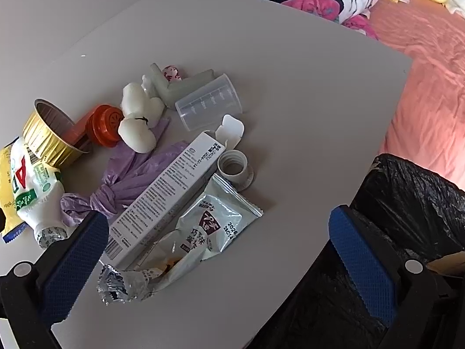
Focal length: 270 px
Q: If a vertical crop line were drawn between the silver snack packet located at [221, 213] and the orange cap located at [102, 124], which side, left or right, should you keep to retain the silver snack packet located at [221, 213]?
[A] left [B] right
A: [B] right
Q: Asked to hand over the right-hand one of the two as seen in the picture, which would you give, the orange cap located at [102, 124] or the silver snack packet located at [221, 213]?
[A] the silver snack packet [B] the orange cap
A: [A] the silver snack packet
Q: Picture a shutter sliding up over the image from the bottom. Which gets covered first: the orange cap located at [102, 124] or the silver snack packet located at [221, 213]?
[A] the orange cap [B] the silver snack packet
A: [B] the silver snack packet
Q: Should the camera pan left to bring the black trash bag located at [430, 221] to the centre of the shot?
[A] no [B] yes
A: [A] no
